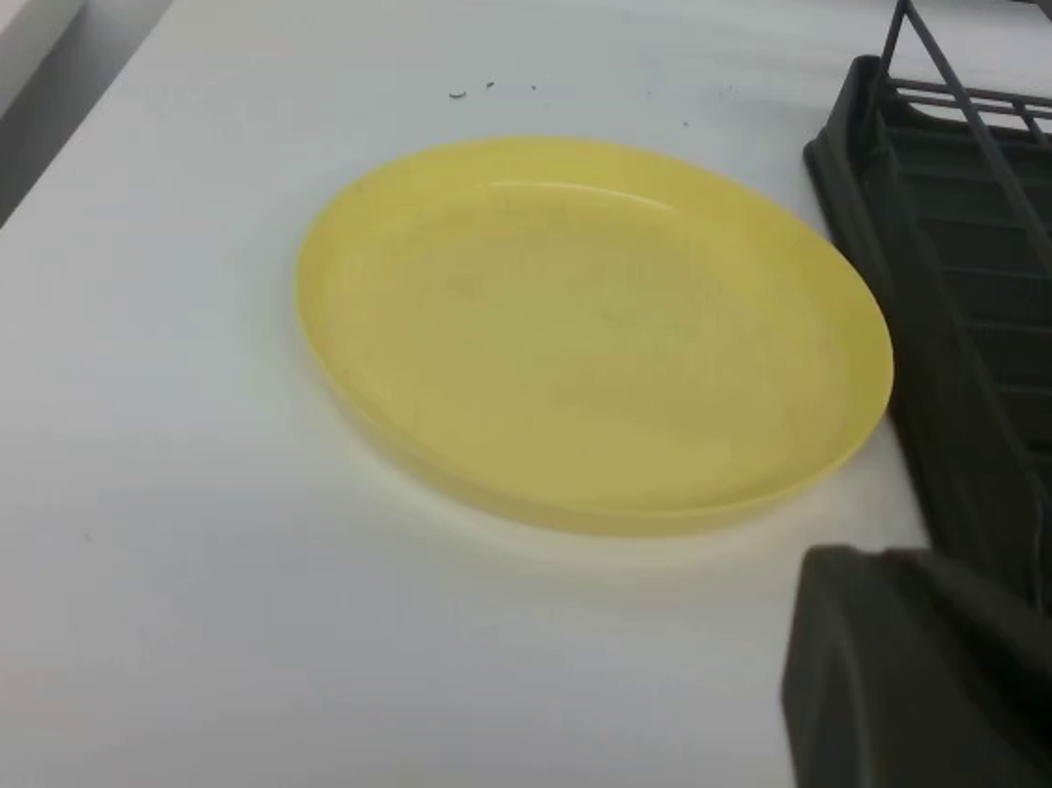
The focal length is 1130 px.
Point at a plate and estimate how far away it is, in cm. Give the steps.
Position in the image: (592, 334)
Endpoints: (296, 282), (888, 393)
Size in pixels = √((888 - 296)² + (393 - 282)²) = 602 px
True size ≈ 19.1 cm
Depth = focal length · true size / size in pixels = 1130 · 19.1 / 602 = 35.9 cm
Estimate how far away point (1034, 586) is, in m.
0.287
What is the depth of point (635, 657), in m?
0.287
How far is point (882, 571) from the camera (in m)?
0.103
